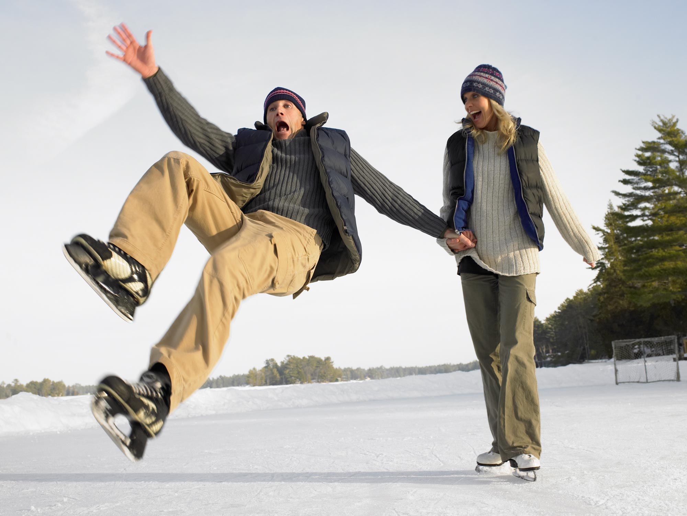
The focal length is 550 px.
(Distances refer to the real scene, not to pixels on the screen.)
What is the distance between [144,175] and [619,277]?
1287 inches

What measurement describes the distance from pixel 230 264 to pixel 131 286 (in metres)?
0.33

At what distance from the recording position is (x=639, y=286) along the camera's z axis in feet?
84.1

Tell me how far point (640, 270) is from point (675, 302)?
3.59 metres

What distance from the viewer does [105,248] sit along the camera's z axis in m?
1.78

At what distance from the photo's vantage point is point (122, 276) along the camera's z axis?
180 centimetres

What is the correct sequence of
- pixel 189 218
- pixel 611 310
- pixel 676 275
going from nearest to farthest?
pixel 189 218 < pixel 676 275 < pixel 611 310

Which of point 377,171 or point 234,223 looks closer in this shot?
point 234,223

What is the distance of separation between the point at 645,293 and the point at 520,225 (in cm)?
2458

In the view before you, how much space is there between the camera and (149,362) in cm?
179

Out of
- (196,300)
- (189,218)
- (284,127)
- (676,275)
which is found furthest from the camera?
(676,275)

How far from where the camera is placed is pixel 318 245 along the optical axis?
2490 millimetres

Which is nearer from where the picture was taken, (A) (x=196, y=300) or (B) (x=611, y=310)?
(A) (x=196, y=300)

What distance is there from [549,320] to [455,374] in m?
48.6

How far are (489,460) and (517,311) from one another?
780 millimetres

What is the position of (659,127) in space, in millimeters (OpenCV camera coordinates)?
(15489, -6417, 27094)

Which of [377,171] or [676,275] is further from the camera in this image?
[676,275]

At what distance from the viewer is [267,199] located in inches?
102

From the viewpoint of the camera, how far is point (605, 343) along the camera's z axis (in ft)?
97.2

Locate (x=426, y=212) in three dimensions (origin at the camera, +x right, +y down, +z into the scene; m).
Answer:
(0.48, -0.26, 3.19)

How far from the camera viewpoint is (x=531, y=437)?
275cm

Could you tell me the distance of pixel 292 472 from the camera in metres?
3.14

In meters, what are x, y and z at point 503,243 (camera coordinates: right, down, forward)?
(0.89, -0.08, 3.05)
